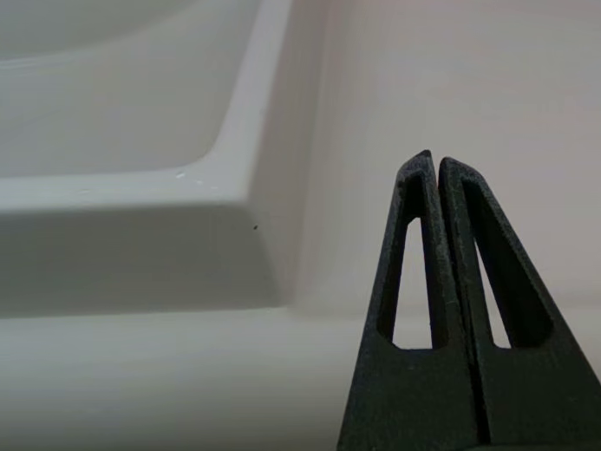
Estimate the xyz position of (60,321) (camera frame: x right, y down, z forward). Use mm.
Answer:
(-84, 34, 217)

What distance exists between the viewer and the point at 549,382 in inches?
2.78

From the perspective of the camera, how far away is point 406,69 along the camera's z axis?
304 millimetres

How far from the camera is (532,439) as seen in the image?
65mm

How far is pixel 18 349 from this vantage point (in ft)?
0.70

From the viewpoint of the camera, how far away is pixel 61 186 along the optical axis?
0.18m

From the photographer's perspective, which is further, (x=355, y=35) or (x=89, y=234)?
(x=355, y=35)

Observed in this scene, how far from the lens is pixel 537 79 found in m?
0.28

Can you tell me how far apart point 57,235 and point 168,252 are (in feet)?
0.11

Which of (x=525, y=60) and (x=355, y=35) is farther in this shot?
(x=355, y=35)

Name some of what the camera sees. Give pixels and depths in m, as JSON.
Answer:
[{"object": "basin", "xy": [59, 109], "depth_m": 0.420}]

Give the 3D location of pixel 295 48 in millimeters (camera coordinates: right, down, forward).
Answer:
(-2, -84, 263)

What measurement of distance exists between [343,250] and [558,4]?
22.7 centimetres

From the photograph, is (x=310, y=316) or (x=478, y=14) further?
(x=478, y=14)

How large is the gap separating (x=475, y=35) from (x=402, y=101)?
0.08 meters

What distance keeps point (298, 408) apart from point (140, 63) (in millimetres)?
325

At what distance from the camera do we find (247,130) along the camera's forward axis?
20.4cm

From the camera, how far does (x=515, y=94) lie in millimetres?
276
